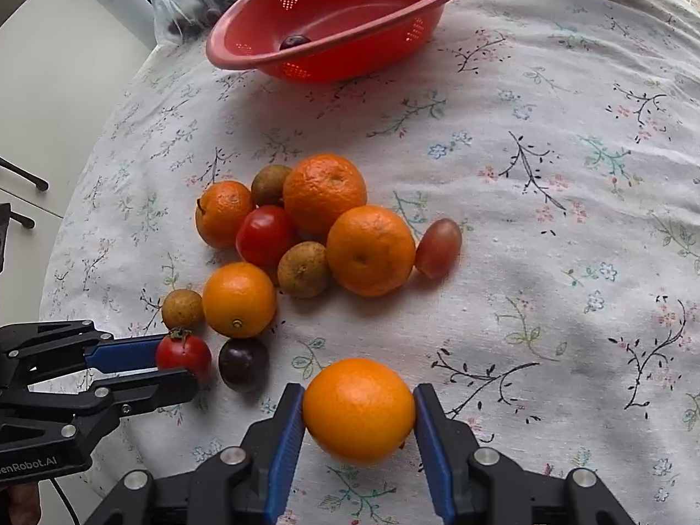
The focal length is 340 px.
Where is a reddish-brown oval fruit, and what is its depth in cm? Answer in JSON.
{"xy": [438, 252], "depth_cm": 13.6}
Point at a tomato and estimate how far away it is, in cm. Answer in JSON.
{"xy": [266, 234], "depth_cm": 15.1}
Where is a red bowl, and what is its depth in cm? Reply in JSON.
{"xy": [361, 28], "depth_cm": 12.5}
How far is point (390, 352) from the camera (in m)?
0.146
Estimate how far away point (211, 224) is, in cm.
16.3
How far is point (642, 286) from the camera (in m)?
0.113
